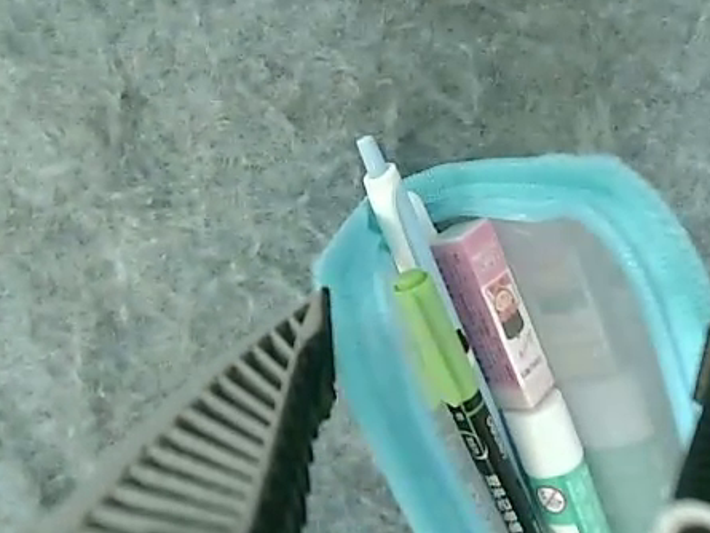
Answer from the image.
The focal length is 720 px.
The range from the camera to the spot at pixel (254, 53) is 217 millimetres.
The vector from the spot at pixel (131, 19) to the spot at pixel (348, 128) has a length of 71 millimetres.
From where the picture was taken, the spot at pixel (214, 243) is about 229 millimetres away.
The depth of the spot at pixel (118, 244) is 230 millimetres.
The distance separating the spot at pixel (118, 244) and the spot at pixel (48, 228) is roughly 21 millimetres.
